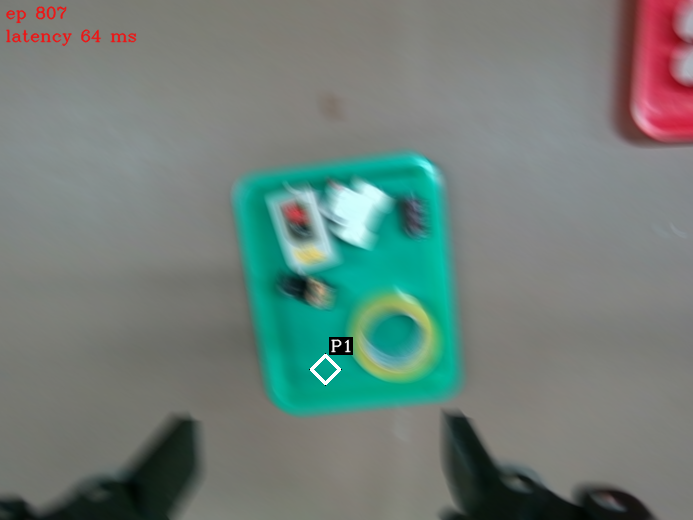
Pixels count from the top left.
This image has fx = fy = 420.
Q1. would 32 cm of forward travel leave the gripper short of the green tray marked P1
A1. Yes

